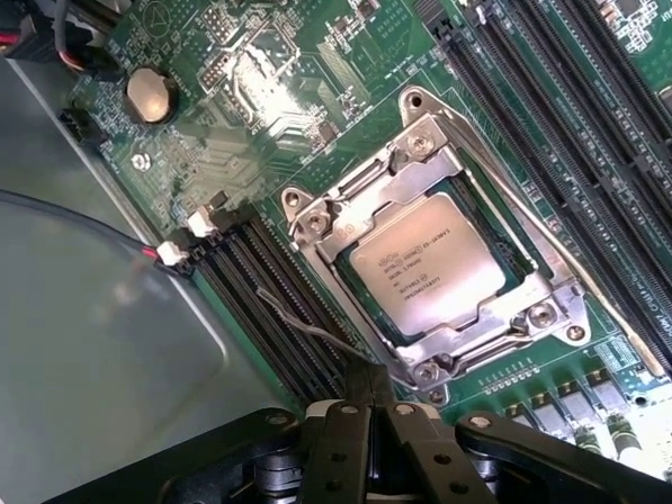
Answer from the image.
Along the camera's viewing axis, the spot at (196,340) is 18.4 centimeters out.
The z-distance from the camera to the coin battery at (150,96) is 17.3 centimeters.
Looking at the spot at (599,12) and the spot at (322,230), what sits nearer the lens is the spot at (599,12).
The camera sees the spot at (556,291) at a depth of 14.6 centimeters.
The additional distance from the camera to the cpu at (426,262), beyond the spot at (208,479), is 7.3 centimeters.
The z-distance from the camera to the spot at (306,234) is 17.0 centimeters.
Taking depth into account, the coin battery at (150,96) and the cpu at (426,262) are 12.4 centimeters apart.
